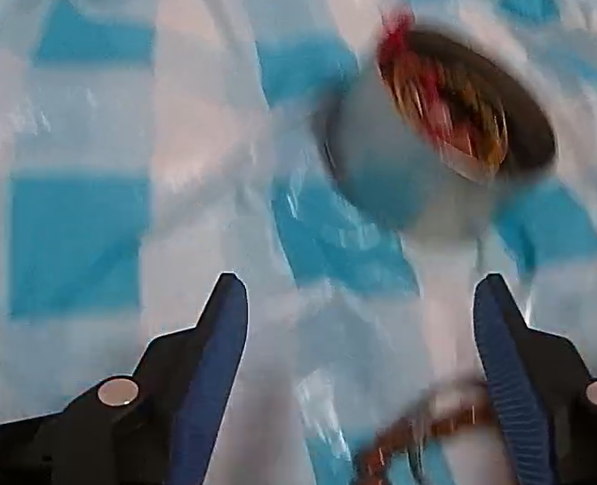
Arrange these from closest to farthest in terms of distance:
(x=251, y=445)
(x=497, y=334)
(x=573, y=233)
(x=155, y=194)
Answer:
(x=497, y=334)
(x=251, y=445)
(x=155, y=194)
(x=573, y=233)

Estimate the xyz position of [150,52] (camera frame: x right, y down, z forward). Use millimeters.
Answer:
(-71, -86, 239)

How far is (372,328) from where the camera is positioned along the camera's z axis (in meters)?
0.204

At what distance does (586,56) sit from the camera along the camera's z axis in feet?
1.120

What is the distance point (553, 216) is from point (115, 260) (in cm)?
20.6

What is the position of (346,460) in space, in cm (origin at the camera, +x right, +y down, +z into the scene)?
(1.5, 7.7, 18.2)

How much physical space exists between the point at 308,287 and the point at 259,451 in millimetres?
63

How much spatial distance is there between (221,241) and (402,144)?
7.7 centimetres

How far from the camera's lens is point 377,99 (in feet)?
0.676

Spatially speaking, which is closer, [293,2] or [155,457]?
[155,457]

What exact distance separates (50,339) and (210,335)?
0.349 ft

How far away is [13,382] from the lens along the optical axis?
0.555 ft

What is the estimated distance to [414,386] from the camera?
7.95 inches

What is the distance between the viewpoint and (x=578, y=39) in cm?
35.2

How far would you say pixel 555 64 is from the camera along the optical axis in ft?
1.067

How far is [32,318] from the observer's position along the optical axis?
180 millimetres

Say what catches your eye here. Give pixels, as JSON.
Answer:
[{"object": "tin", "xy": [441, 131]}, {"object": "brown bead bracelet", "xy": [432, 460]}]

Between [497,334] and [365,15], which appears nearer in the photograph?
[497,334]
